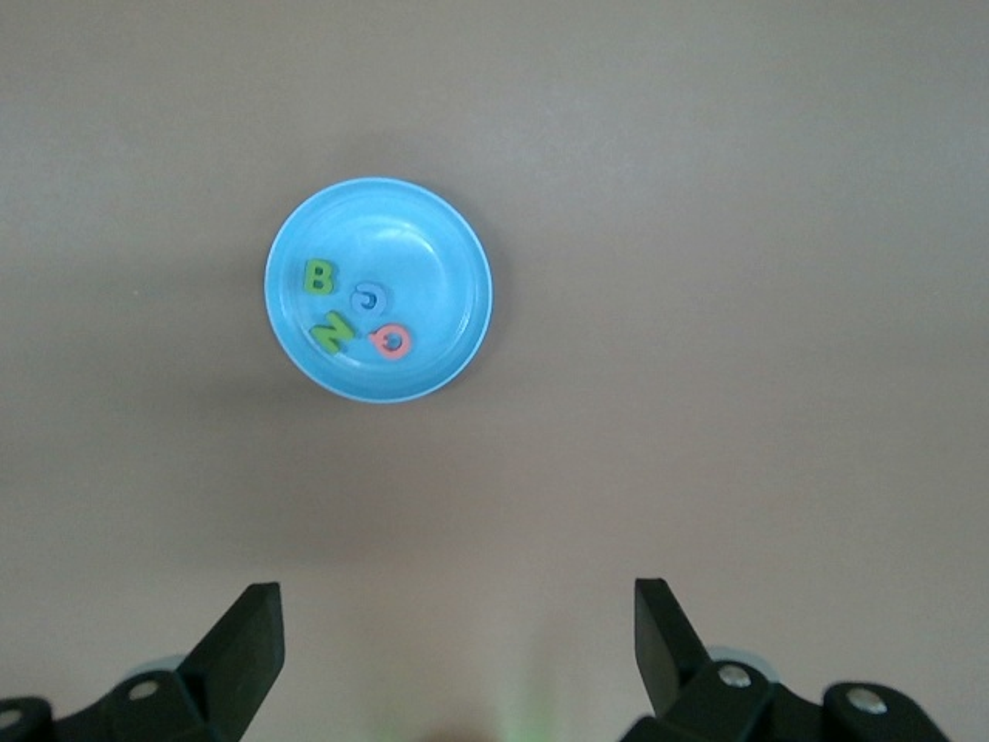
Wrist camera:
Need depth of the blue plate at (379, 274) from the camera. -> 54 cm.
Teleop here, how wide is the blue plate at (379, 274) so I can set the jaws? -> 20 cm.
